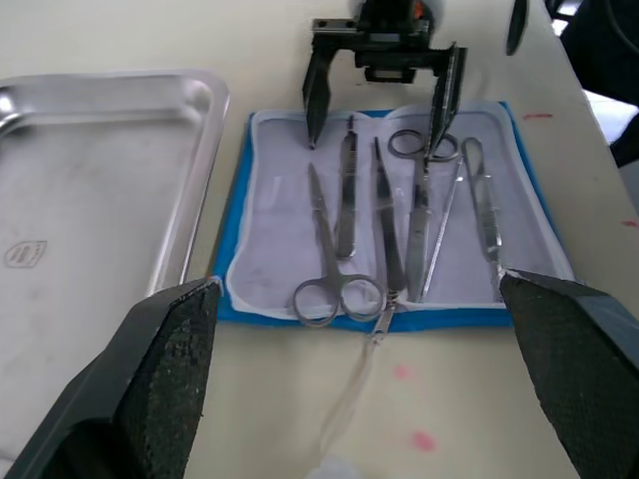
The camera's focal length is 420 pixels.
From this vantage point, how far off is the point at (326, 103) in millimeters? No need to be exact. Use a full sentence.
Judging by eye, the point at (326, 103) is 276 mm from the camera.

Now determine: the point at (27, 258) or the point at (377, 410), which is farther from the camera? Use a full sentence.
Of the two, the point at (27, 258) and the point at (377, 410), the farther is the point at (27, 258).

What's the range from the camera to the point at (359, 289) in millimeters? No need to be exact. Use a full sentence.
The range from the camera to the point at (359, 289) is 211 mm.

